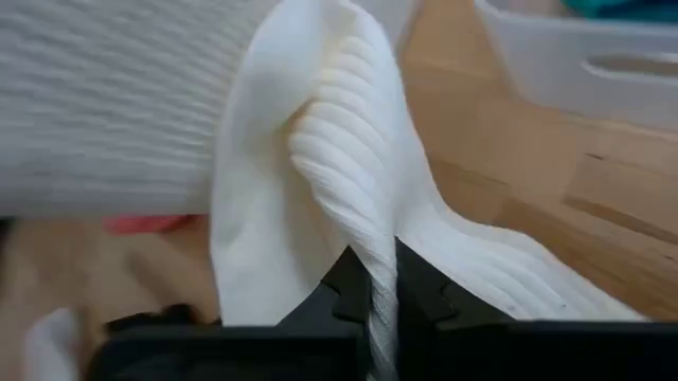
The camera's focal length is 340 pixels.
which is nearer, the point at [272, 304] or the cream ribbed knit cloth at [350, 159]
The closer one is the cream ribbed knit cloth at [350, 159].
